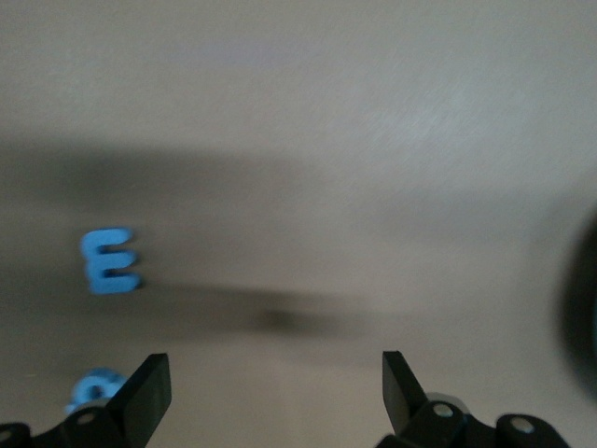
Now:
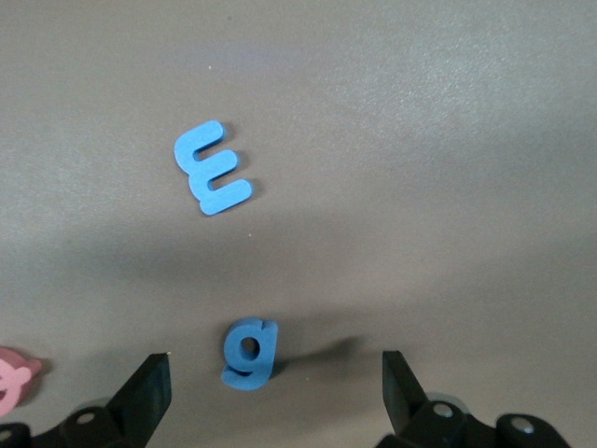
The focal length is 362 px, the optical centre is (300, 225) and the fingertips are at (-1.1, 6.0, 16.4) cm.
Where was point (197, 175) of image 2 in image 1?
[94, 264]
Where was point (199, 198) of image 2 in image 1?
[89, 281]
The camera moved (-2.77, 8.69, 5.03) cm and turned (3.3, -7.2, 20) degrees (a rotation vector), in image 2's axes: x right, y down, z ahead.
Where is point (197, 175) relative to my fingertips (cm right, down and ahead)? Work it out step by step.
Match in image 1: (94, 264)
Lens distortion: small
Corrected for the turn = (94, 264) rotated by (-3.3, 7.2, -20) degrees = (175, 340)
Parallax in y = 340 - 175 = 165 px
Pixels from centre = 340 - 225 = 115 px
Depth = (focal length * move down - pixels from centre * move ahead) / parallax = (362 * 8.69 - 115 * 5.03) / 165 = (3145.78 - 578.45) / 165 = 2567.33 / 165 = 15.6 cm
Right of the camera = (x - centre x) * depth / focal length = (197 - 300) * 15.6 / 362 = -4.4 cm
Down from the camera = (y - centre y) * depth / focal length = (175 - 225) * 15.6 / 362 = -2.2 cm
Offset = (right, down, depth) - fingertips = (-4.4, -2.2, 15.6) - (-1.1, 6.0, 16.4) = (-3.3, -8.2, -0.8) cm
If I closed now, would that point be between the fingertips? no
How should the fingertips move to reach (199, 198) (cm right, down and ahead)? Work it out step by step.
Match in image 1: (89, 281)
Lens distortion: small
Corrected for the turn = (89, 281) rotated by (-3.3, 7.2, -20) degrees = (176, 357)
Parallax in y = 357 - 198 = 159 px
Pixels from centre = 357 - 225 = 132 px
Depth = (focal length * move down - pixels from centre * move ahead) / parallax = (362 * 8.69 - 132 * 5.03) / 159 = (3145.78 - 663.96) / 159 = 2481.82 / 159 = 15.6 cm
Right of the camera = (x - centre x) * depth / focal length = (199 - 300) * 15.6 / 362 = -4.4 cm
Down from the camera = (y - centre y) * depth / focal length = (198 - 225) * 15.6 / 362 = -1.2 cm
Offset = (right, down, depth) - fingertips = (-4.4, -1.2, 15.6) - (-1.1, 6.0, 16.4) = (-3.3, -7.2, -0.8) cm
If I closed now, would that point be between the fingertips? no
